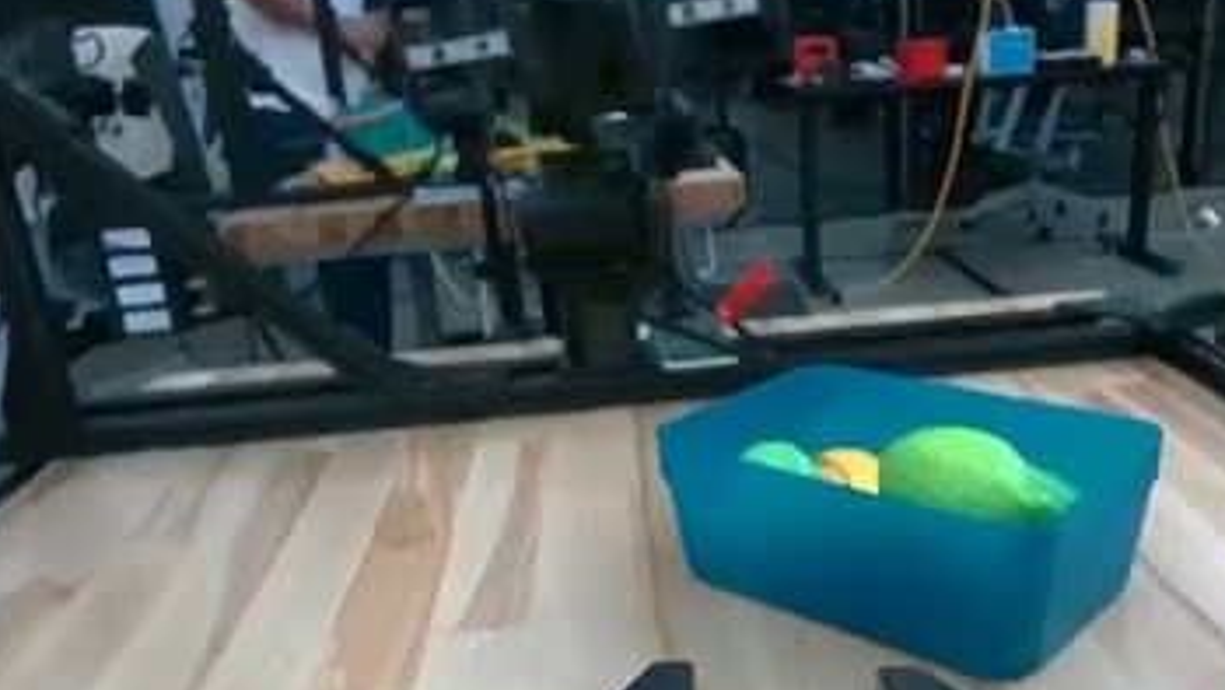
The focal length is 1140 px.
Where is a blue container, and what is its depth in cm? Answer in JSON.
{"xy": [964, 590], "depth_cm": 41.4}
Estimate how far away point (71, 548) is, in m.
0.598
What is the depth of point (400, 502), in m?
0.625
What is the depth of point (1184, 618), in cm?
45.4
